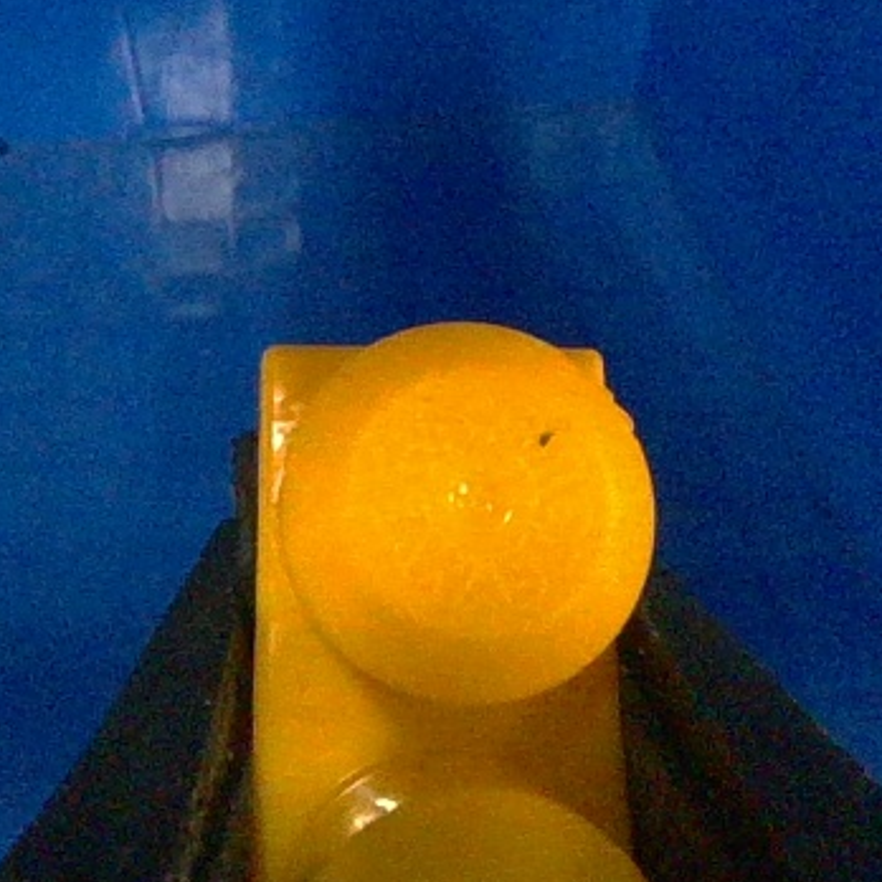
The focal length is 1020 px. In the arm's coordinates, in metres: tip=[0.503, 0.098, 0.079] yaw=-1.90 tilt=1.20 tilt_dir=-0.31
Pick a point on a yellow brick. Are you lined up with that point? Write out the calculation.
Yellow brick: at (454, 541)
Where the gripper would land if lowered vertically: (413, 561)
Error right in the picture ~ 0.002 m
Error up in the picture ~ -0.013 m
Picture right, in the arm's axes = (cos(yaw), sin(yaw)) = (cos(-1.90), sin(-1.90)) = (-0.323, -0.946)
Picture up, in the arm's axes = (-sin(yaw), cos(yaw)) = (0.946, -0.323)
Move = error right * picture right + error up * picture up = 0.002 * (-0.323, -0.946) + (-0.013) * (0.946, -0.323) = (-0.013, 0.002) m
New position = tip + move = (0.503, 0.098) + (-0.013, 0.002) = (0.490, 0.100) m
Distance to move = sqrt((-0.013)**2 + 0.002**2) = 0.013 m
Lined up (within 0.02 m)? 0.013 < 0.02, so yes
